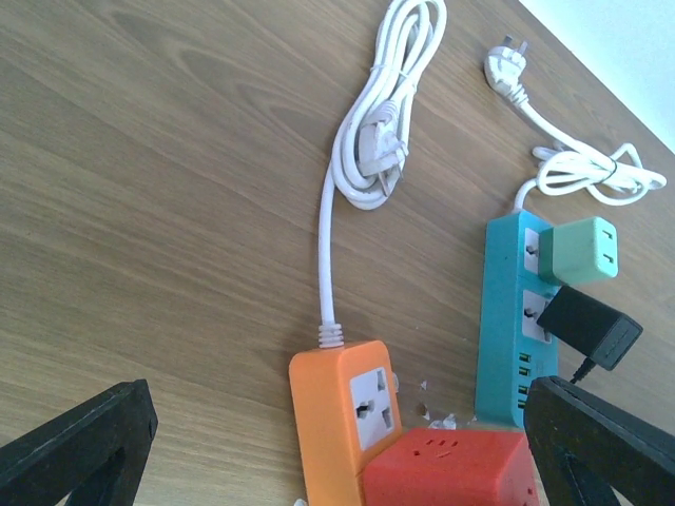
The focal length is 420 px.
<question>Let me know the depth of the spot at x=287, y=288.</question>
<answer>Roughly 237 mm from the viewpoint.</answer>
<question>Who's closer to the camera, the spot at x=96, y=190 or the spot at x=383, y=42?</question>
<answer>I'd say the spot at x=96, y=190.</answer>
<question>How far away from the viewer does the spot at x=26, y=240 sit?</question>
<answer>About 179 mm from the camera.</answer>
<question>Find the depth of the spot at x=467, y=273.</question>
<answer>Around 314 mm.</answer>
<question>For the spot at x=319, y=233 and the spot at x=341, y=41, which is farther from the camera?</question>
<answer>The spot at x=341, y=41 is more distant.</answer>
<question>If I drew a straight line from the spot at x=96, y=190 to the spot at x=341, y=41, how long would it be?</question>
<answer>Around 199 mm, point to point.</answer>
